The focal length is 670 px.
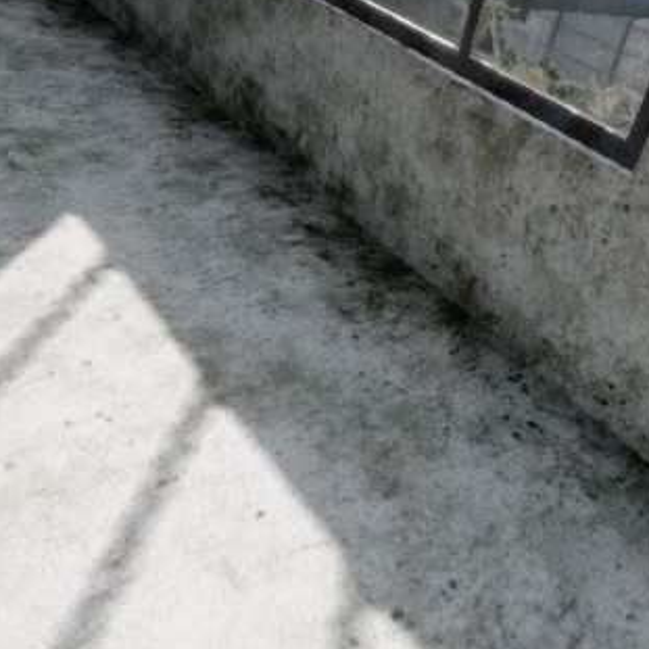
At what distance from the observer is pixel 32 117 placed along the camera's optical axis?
324 centimetres

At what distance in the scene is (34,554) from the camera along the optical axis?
1650 mm

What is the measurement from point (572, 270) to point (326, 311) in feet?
2.88

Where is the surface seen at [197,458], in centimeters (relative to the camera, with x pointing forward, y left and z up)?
(189, 30, -33)

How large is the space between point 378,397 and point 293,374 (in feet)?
0.90

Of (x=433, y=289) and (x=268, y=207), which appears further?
(x=268, y=207)

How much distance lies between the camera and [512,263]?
229 centimetres

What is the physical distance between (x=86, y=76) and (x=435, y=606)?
325cm

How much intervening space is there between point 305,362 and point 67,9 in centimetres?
354

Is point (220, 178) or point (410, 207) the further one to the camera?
point (220, 178)

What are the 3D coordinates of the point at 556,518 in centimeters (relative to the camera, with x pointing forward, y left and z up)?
(185, -65, -54)

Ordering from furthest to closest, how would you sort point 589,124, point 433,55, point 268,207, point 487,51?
point 487,51 > point 268,207 > point 433,55 > point 589,124

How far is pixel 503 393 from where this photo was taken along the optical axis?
2219 millimetres

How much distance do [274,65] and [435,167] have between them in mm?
1142

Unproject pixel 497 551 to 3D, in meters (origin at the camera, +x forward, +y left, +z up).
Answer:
(1.75, -0.46, -0.58)

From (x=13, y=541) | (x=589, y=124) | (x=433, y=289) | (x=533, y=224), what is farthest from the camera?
(x=433, y=289)

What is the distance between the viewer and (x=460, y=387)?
7.27 feet

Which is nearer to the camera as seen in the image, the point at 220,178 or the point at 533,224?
the point at 533,224

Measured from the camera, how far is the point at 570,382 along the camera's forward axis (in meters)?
2.22

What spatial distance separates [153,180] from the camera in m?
2.97

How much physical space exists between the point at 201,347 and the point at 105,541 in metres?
0.67

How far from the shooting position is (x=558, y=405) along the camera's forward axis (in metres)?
2.20

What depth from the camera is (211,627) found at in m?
1.56
